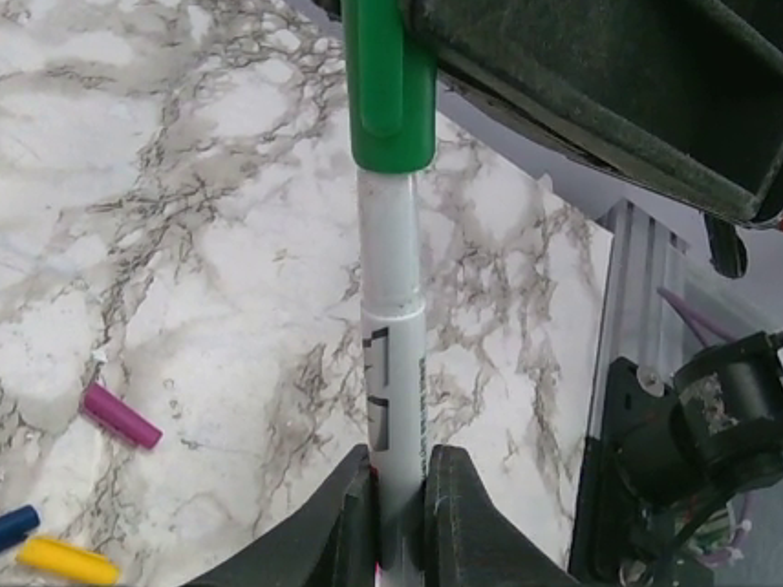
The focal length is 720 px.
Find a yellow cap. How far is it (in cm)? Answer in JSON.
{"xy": [44, 554], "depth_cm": 30.8}
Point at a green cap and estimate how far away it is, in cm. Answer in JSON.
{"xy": [390, 70], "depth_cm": 8.1}
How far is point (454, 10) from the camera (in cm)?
7.7
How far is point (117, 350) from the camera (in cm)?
37.8
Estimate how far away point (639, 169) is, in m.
0.12
